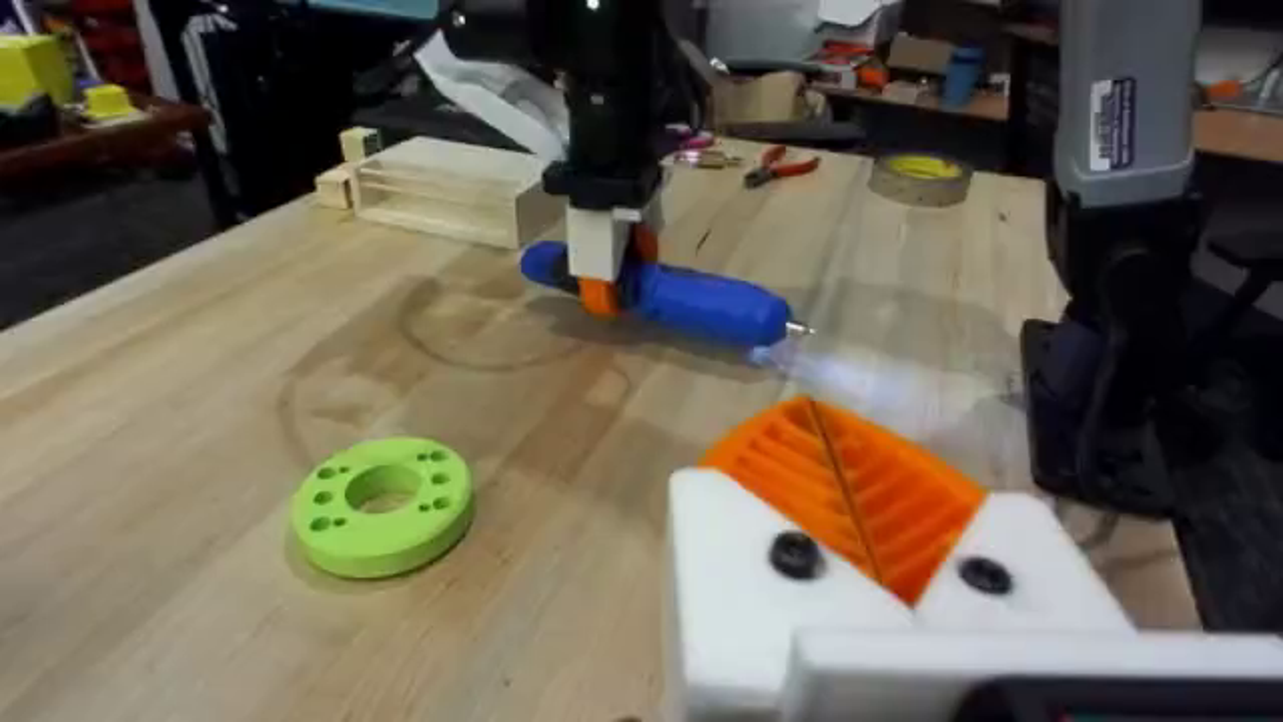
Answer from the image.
Compare the lime-green disc with the wooden block at <448, 189>: which one is closer to the camera?
the lime-green disc
The lime-green disc at <381, 518> is how far from the wooden block at <448, 189>? Round it. Say it as you would aloud.
sixteen inches
Width of the lime-green disc please. Round it. Say it as you would aloud.
three inches
